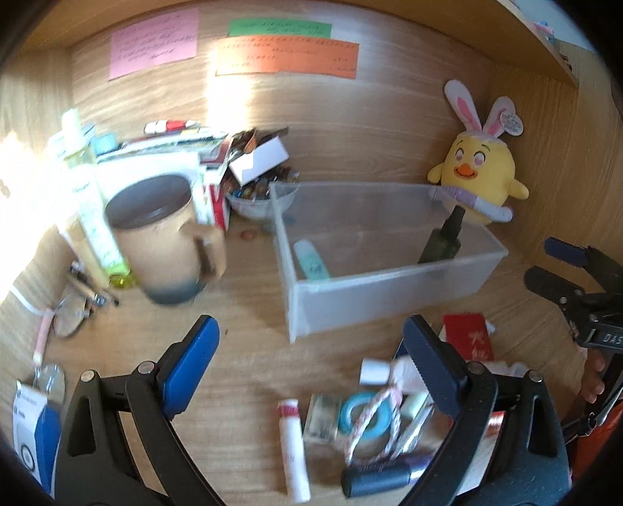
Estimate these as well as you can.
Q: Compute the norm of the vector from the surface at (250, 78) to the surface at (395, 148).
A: The distance is about 279 millimetres.
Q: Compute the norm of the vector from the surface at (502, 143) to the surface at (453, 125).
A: The distance is about 117 millimetres.
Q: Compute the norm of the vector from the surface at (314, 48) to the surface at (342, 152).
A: The distance is about 185 millimetres.
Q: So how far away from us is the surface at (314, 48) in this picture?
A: I'd estimate 254 millimetres.
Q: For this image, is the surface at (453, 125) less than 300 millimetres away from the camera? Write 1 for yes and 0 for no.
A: 0
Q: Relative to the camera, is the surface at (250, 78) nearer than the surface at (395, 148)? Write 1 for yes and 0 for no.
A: 1
